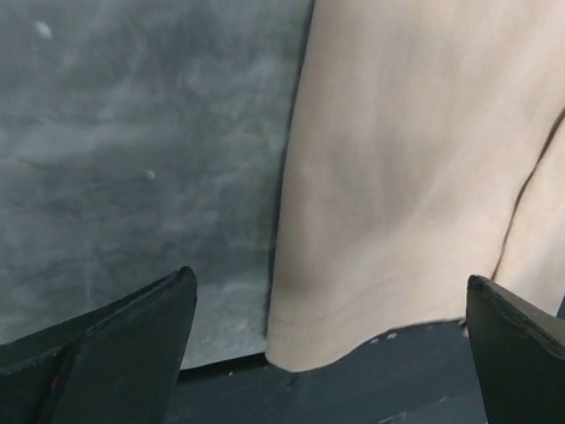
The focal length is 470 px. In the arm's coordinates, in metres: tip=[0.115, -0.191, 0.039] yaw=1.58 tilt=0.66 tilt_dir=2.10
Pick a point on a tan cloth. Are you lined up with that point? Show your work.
Tan cloth: at (484, 72)
Going straight down, the gripper lands at: (283, 235)
Offset right in the image ≈ 0.091 m
Offset up in the image ≈ 0.046 m
Image right, in the arm's axes = (cos(yaw), sin(yaw)) = (cos(1.58), sin(1.58)) = (-0.009, 1.000)
Image up, in the arm's axes = (-sin(yaw), cos(yaw)) = (-1.000, -0.009)
Move = offset right · image right + offset up · image up = 0.091 · (-0.009, 1.000) + 0.046 · (-1.000, -0.009) = (-0.047, 0.091) m
New position = tip + move = (0.115, -0.191) + (-0.047, 0.091) = (0.068, -0.100) m
Distance to move = √((-0.047)² + 0.091²) = 0.102 m
Lined up (within 0.02 m)? 0.102 ≥ 0.02, so no
